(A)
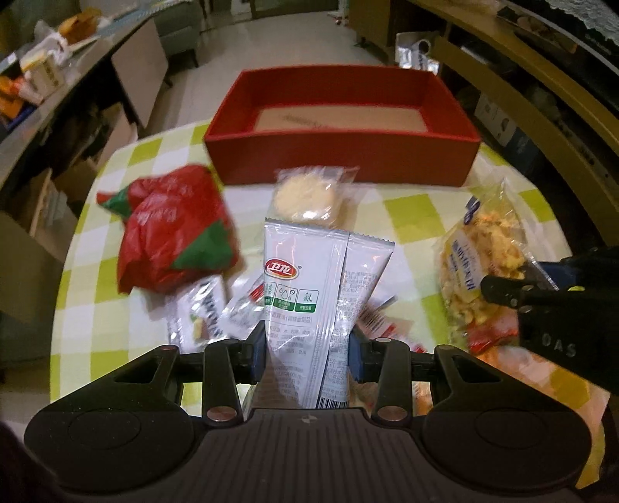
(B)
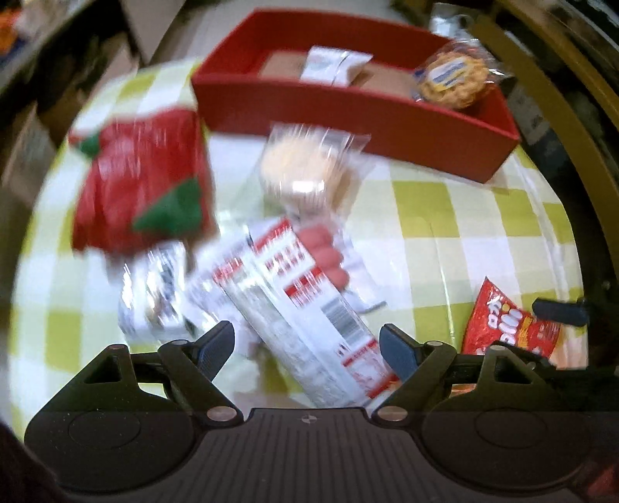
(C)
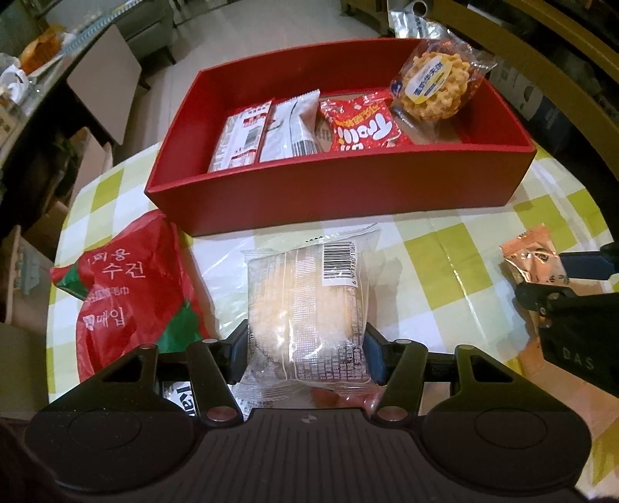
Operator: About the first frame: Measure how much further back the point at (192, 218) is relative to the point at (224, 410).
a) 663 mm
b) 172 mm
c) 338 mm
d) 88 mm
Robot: b
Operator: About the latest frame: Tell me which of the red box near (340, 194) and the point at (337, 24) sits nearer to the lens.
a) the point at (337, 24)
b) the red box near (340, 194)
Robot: b
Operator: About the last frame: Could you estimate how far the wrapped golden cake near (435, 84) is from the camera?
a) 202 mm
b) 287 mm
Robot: a
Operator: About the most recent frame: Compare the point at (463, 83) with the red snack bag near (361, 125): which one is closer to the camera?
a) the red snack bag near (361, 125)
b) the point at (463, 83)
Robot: b
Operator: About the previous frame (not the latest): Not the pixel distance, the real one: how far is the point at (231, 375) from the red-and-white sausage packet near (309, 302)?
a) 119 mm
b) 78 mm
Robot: b
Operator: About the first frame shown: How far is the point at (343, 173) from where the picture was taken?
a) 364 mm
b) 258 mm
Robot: b
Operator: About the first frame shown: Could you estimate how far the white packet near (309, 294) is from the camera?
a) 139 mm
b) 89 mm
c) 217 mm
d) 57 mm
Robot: a
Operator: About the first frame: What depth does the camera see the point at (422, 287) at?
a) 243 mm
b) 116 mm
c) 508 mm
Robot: a
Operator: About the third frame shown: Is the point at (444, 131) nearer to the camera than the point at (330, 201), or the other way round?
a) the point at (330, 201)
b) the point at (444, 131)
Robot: a
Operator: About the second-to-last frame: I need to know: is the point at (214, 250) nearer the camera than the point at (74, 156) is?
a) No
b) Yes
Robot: b
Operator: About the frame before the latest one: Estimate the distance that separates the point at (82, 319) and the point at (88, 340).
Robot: 19 mm
